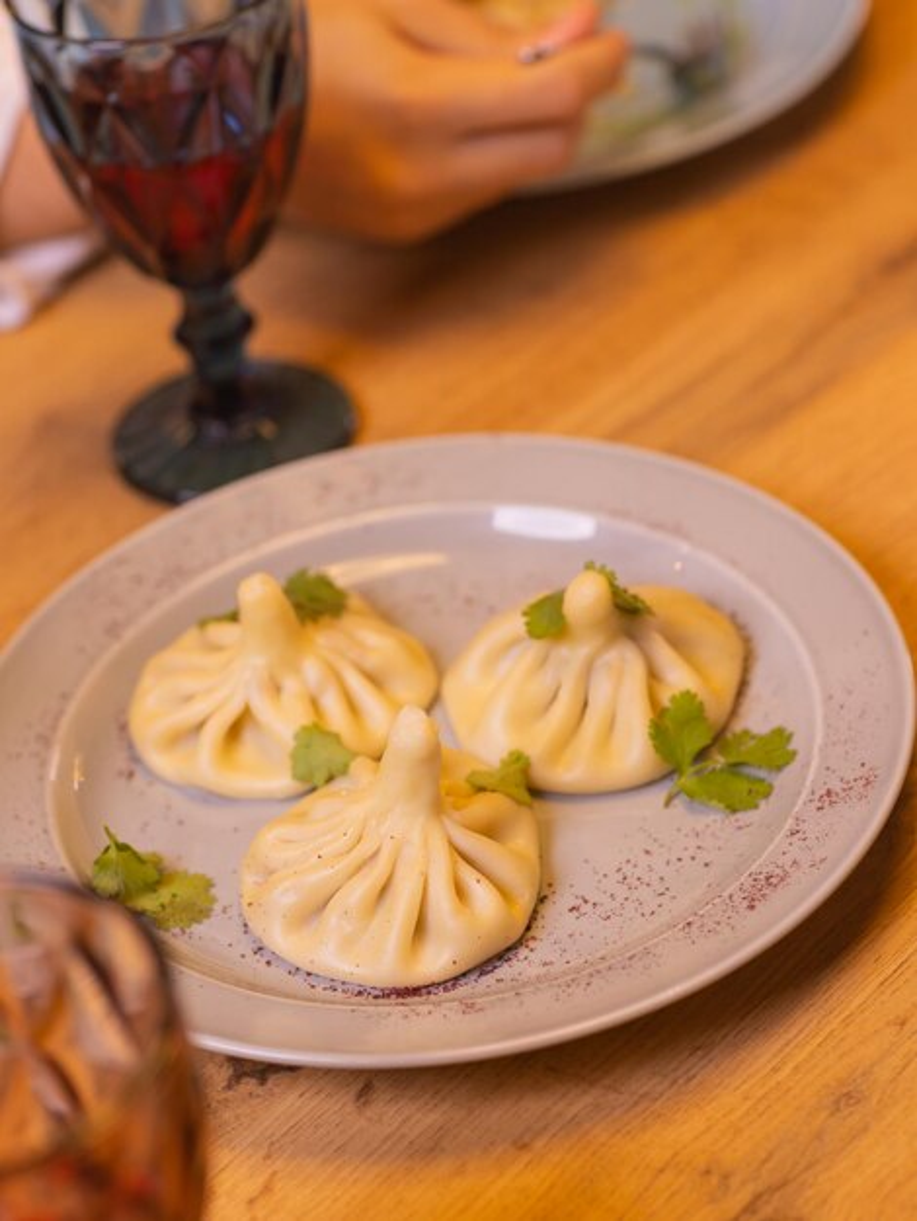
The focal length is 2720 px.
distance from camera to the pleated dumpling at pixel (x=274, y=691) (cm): 76
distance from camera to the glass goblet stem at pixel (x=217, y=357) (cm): 87
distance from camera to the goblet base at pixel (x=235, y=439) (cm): 87
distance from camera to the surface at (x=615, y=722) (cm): 73
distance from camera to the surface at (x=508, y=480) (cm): 81
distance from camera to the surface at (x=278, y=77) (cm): 81
